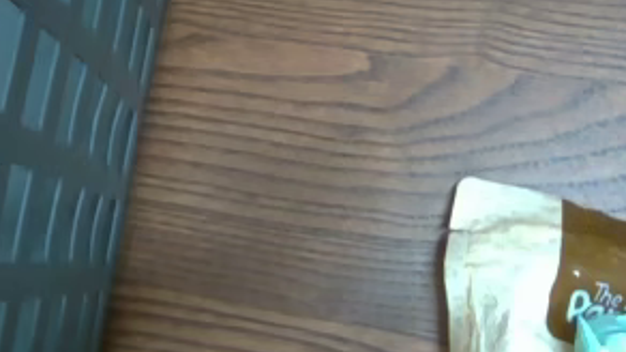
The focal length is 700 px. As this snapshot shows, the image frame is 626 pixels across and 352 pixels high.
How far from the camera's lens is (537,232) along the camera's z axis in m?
0.28

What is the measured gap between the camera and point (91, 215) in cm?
24.9

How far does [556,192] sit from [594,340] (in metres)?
0.08

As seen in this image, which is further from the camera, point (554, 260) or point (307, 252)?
point (307, 252)

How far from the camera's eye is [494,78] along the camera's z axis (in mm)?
315

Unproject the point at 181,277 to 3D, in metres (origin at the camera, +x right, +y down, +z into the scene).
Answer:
(-0.061, 0.047, 0.315)

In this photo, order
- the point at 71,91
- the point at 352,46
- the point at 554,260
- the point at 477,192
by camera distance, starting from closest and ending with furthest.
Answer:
the point at 71,91, the point at 554,260, the point at 477,192, the point at 352,46

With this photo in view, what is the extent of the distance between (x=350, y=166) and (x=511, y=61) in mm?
85

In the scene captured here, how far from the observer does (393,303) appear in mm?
305

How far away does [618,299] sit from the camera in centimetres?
27.6

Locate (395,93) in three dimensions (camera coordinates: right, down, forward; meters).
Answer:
(0.037, -0.037, 0.318)

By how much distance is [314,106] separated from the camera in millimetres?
321

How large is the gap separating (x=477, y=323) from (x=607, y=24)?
145mm

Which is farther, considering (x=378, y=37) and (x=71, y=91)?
(x=378, y=37)

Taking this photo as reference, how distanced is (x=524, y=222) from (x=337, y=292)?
0.08 meters

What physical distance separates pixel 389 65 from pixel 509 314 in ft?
0.40

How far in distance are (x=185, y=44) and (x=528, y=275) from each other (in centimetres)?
18.5

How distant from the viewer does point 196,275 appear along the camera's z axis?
0.32 m

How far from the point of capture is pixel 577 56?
0.31 meters

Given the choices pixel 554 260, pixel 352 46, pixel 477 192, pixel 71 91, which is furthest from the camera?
pixel 352 46

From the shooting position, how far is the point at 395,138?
31.5 cm

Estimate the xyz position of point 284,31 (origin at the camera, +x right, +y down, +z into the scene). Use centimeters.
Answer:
(-1.4, -6.7, 32.7)

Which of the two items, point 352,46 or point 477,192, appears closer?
point 477,192
